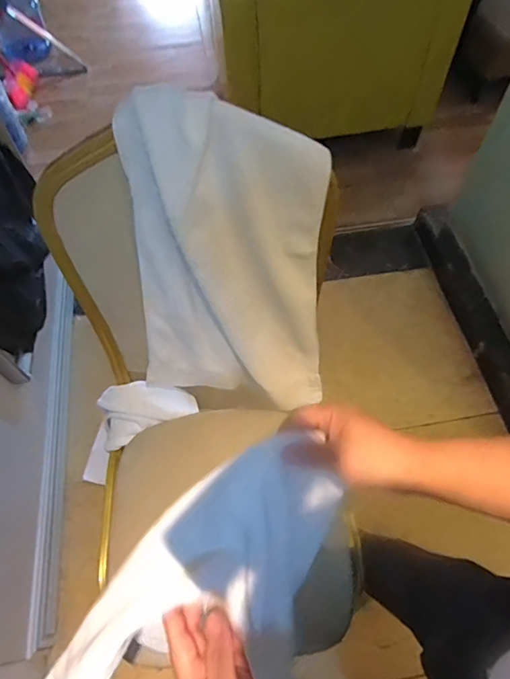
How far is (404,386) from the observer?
1296mm

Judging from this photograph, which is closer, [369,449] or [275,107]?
[369,449]

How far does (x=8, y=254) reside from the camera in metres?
1.00

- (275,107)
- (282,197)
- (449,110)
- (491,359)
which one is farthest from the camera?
(449,110)

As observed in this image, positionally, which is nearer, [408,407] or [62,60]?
[408,407]

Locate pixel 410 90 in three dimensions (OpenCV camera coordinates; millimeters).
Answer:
(525, -845, 1521)

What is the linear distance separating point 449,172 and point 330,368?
0.99 meters

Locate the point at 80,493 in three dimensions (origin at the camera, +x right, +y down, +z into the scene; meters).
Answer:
(-0.455, 0.400, 1.169)

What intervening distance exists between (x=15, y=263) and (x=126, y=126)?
2.149ft

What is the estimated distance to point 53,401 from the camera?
45.70 inches

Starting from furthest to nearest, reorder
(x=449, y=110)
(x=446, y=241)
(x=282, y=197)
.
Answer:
(x=449, y=110), (x=446, y=241), (x=282, y=197)

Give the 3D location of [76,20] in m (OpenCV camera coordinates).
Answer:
(-0.911, -1.627, 2.288)

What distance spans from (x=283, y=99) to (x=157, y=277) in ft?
3.76

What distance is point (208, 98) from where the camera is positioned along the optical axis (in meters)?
0.52

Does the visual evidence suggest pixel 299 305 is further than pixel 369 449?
Yes

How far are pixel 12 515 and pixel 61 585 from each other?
228 millimetres

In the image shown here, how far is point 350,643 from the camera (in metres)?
1.00

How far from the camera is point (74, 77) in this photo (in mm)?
1945

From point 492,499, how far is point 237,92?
5.158ft

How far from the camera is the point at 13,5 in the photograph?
1.90m

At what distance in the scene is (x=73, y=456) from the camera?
46.66 inches

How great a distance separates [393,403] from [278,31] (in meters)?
1.15

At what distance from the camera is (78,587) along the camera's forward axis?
1091 mm
